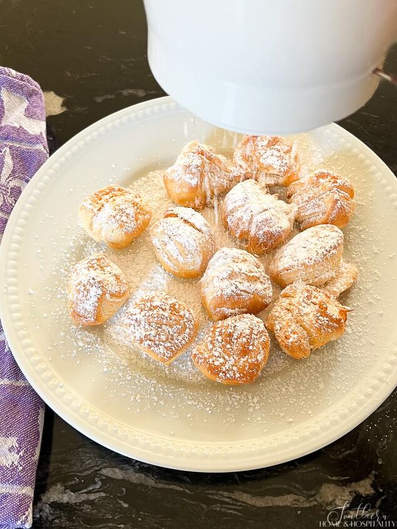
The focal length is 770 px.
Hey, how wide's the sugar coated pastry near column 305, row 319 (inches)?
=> Probably around 1.9 in.
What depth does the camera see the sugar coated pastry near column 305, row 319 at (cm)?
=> Its depth is about 52.4 cm.
